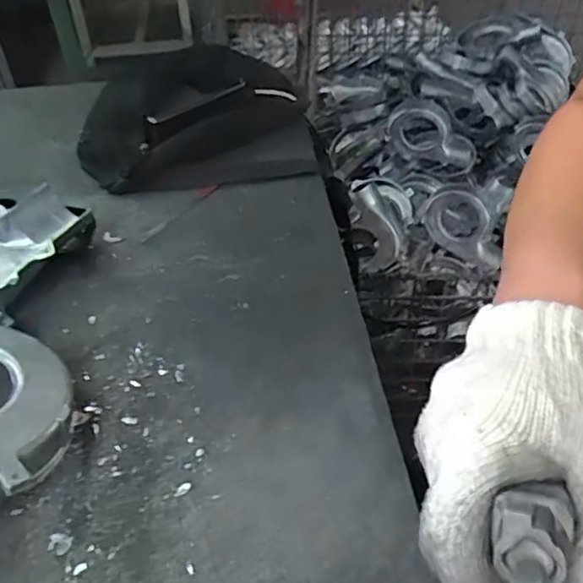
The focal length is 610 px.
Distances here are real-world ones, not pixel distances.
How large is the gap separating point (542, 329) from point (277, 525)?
0.664ft

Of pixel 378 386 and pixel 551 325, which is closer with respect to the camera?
pixel 551 325

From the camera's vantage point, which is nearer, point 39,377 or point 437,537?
point 437,537

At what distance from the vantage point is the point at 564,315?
268mm

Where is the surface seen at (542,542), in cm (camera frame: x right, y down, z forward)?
(8.2, 8.2, 19.7)

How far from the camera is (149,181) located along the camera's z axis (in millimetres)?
622

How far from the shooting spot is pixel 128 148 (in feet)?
2.16

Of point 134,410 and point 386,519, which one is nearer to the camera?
point 386,519

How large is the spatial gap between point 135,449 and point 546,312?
27.8 centimetres

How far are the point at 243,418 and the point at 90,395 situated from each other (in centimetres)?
11.6

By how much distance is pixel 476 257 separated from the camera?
121.8 centimetres

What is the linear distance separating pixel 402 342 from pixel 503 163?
1.719ft

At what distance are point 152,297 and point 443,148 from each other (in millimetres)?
978

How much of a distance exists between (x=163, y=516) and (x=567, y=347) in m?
0.26

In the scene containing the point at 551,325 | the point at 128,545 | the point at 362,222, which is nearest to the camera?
the point at 551,325

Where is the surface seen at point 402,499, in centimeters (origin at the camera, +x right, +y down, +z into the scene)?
(6.9, 12.9, 37.5)

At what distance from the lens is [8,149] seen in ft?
2.49

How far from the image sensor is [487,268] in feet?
3.97

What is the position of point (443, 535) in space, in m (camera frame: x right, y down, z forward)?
(0.056, 0.091, 0.226)

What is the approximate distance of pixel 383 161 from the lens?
138.1 centimetres

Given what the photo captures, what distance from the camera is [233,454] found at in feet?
1.34

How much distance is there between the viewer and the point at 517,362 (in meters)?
0.26

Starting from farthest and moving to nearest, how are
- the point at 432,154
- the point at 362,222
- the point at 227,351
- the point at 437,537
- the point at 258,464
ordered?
1. the point at 432,154
2. the point at 362,222
3. the point at 227,351
4. the point at 258,464
5. the point at 437,537
